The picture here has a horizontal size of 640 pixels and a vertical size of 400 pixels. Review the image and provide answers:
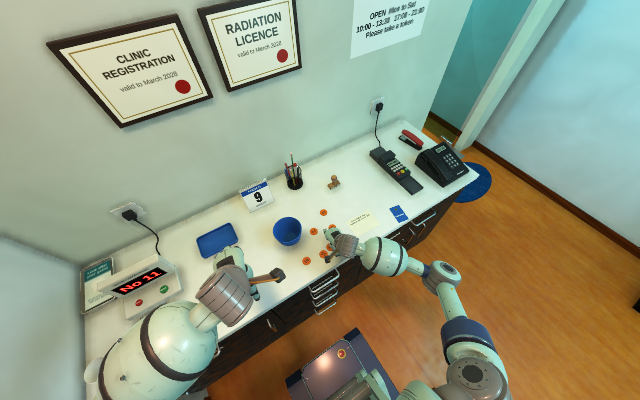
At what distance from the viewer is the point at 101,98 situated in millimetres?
637

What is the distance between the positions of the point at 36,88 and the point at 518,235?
2.771 metres

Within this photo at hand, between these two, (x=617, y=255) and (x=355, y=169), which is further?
(x=617, y=255)

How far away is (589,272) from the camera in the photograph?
1.764 metres

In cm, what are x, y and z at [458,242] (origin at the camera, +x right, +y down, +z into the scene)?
(113.9, 34.9, 193.5)

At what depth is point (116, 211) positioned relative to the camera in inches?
35.22

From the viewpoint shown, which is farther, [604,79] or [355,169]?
[604,79]

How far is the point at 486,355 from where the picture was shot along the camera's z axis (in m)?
0.478

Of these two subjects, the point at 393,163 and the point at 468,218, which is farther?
the point at 468,218

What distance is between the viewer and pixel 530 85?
190.8 cm

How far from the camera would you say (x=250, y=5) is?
66.8 cm

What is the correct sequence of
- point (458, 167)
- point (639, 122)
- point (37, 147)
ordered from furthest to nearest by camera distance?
point (639, 122), point (458, 167), point (37, 147)

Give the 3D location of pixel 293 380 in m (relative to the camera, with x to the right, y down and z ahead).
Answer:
(-0.153, 1.044, 1.361)

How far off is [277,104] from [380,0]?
54.0 cm

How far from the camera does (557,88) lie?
1778mm

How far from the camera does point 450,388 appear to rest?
441 millimetres

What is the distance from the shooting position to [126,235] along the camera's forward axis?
1005 mm

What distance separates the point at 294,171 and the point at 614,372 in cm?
226.1

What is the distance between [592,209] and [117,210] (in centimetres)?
317.2

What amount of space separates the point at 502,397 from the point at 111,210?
123.9cm

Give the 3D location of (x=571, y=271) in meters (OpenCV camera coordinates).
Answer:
(1.894, 0.538, 1.773)

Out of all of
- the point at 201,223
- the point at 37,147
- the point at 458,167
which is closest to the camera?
the point at 37,147

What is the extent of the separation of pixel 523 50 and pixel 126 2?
7.728 ft
